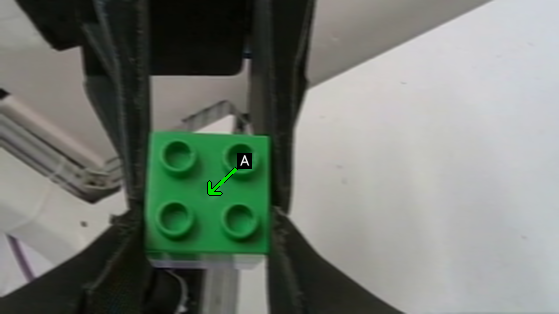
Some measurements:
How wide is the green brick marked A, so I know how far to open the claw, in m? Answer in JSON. {"estimate_m": 0.032}
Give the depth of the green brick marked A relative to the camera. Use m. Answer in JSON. {"estimate_m": 0.141}
